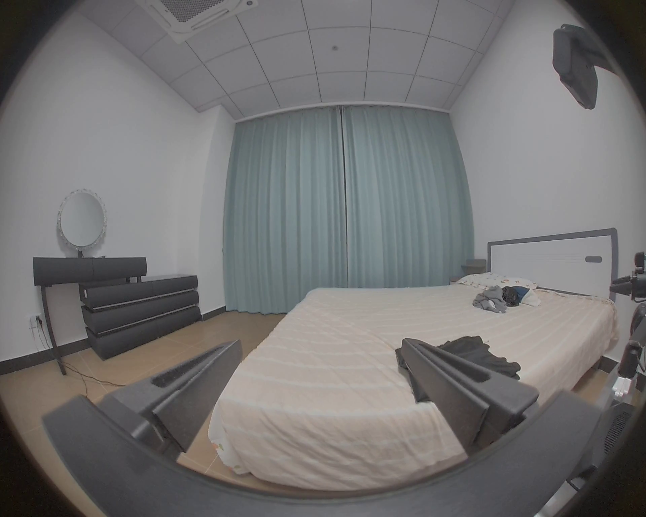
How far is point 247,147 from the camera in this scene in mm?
2148

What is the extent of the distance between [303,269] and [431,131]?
8.447 ft

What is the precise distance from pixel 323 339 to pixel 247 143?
9.045 feet

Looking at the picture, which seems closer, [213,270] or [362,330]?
[362,330]

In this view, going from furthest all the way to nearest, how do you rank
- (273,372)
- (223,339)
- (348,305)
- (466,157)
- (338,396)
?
(466,157) > (223,339) > (348,305) > (273,372) > (338,396)

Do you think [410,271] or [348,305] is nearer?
[348,305]

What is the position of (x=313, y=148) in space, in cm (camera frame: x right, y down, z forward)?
(-11.1, -142.3, 201.2)

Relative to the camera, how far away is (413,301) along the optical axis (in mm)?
1089

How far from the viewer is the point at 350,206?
1944mm

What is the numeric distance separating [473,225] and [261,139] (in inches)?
122.69

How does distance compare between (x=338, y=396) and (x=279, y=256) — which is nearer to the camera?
(x=338, y=396)

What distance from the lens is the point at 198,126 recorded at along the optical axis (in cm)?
174.7

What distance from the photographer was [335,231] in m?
1.967

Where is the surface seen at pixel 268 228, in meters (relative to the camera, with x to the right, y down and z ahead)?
(-0.670, -0.384, 2.093)

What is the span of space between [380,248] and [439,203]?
96.0cm

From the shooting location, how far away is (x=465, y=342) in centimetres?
43.0

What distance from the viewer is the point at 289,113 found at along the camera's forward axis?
2.071 m

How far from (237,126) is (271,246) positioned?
6.773 feet

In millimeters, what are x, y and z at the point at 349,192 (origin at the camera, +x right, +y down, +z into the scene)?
(310, -772, 1945)

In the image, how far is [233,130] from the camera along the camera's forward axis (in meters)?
2.146

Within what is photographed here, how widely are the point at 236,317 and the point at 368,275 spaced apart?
1.691m

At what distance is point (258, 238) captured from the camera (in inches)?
82.98

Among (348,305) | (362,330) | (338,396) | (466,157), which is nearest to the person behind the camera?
(338,396)
